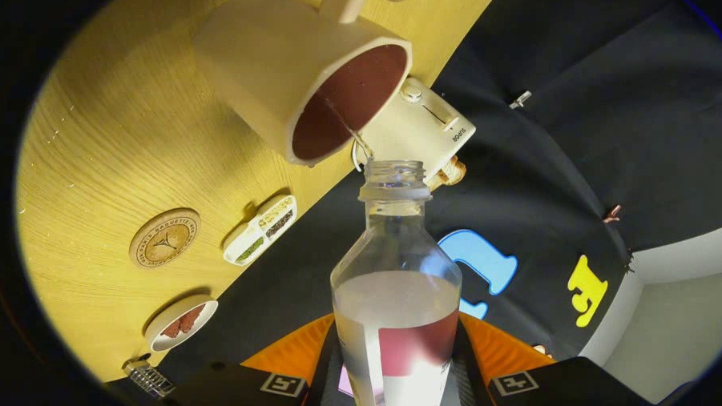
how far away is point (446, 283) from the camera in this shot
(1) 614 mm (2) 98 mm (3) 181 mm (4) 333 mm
(2)
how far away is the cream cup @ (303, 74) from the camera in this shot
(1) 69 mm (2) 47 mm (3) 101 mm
(1)
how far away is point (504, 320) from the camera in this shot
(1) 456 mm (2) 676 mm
(2)
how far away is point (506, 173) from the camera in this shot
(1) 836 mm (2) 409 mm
(1)
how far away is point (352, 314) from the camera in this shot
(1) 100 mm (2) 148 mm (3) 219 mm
(1)
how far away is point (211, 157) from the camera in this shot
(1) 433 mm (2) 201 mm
(2)
